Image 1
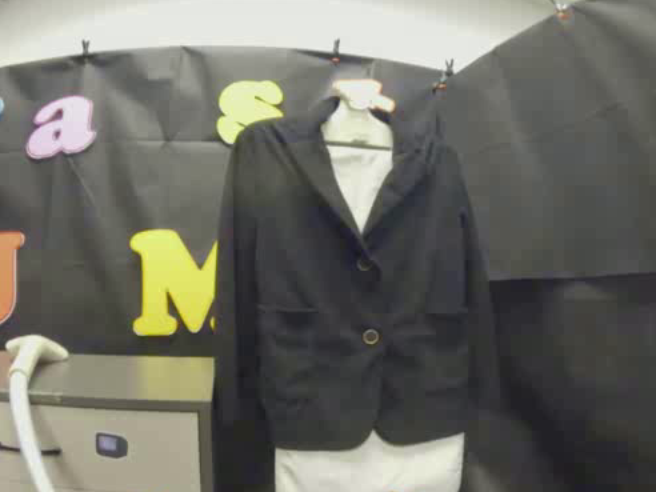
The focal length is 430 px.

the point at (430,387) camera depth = 0.615 metres.
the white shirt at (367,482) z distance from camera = 0.566 metres.
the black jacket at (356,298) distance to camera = 0.636 metres.
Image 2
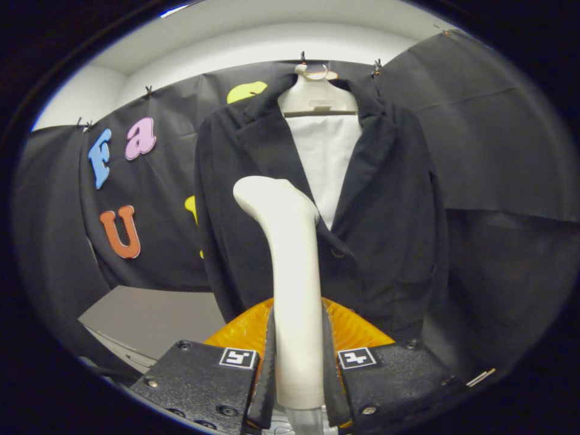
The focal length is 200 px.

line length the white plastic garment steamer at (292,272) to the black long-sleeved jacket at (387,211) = 0.201 metres.
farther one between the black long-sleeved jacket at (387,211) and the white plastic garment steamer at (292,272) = The black long-sleeved jacket.
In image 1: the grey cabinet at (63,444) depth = 0.423 metres.
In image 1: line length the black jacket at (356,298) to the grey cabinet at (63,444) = 0.485 metres.
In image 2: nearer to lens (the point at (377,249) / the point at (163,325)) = The point at (377,249).
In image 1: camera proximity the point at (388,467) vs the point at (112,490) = The point at (112,490).
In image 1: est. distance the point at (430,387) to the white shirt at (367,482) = 0.198 metres.
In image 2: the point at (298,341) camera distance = 0.090 metres.
